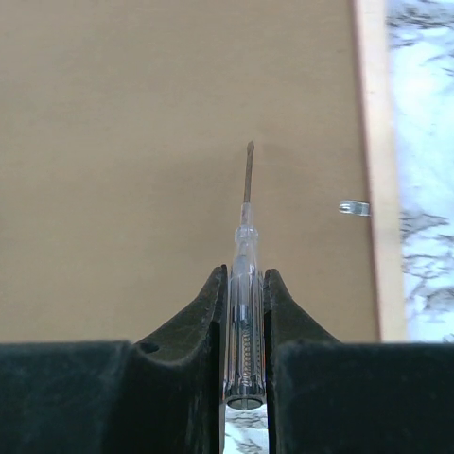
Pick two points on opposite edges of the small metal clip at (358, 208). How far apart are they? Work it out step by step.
Real size ≈ 1.8 cm
Endpoints: (340, 205), (369, 210)
Size in pixels = √((369 - 340)² + (210 - 205)²) = 29 px
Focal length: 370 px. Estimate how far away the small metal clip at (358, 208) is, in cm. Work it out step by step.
Distance = focal length · real size / size in pixels = 370 · 1.8 / 29 = 23.0 cm
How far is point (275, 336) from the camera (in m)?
0.082
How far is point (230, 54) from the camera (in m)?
0.211
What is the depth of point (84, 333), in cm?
26.1
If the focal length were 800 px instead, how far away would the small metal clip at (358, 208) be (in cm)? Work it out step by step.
Distance = focal length · real size / size in pixels = 800 · 1.8 / 29 = 49.7 cm
